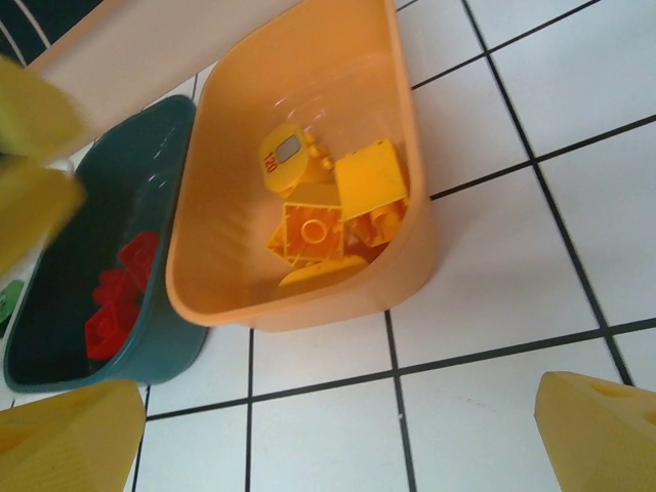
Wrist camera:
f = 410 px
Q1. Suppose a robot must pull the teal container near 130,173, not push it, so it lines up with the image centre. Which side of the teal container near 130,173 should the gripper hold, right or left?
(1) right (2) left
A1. 1

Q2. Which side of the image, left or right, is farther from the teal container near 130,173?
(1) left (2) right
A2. 2

